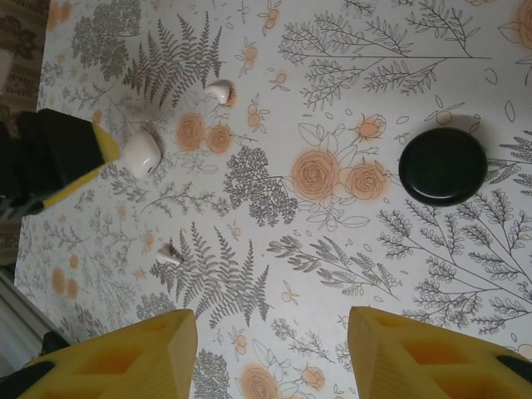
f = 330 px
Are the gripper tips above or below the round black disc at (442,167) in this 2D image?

below

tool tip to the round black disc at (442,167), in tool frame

10.5 centimeters right, then 0.7 centimeters up, then 11.4 centimeters forward

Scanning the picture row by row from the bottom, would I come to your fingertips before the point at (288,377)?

no

